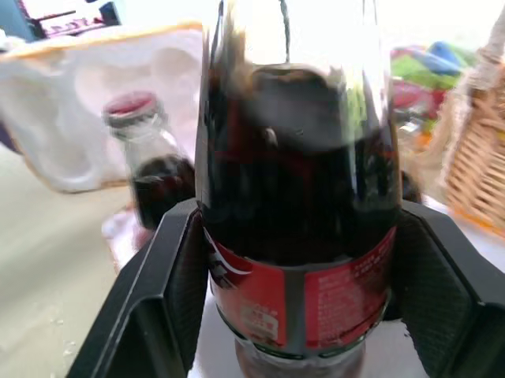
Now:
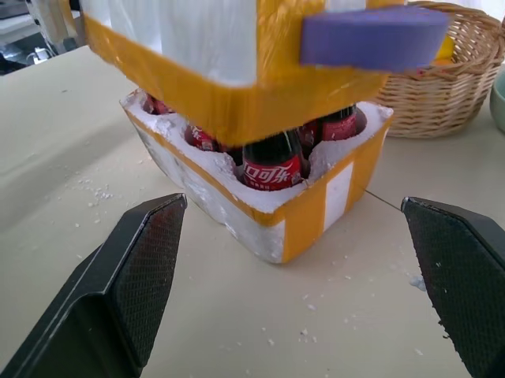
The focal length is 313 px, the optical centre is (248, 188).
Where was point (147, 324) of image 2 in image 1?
on the gripper
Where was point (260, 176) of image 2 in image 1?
out of view
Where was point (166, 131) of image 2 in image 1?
hidden
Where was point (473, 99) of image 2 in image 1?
out of view
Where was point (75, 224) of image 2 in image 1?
out of view
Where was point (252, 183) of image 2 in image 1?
out of view
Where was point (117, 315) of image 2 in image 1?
on the gripper
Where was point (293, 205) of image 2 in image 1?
out of view
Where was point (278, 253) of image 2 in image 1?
out of view
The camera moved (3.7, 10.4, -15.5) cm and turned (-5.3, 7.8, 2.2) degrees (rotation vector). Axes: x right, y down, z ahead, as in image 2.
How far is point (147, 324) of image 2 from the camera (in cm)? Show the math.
In image 1: it moves with the camera, so can't triangulate
Depth: about 7.0 cm
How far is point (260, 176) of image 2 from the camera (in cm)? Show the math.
In image 1: out of view, so can't triangulate
Depth: about 24.4 cm
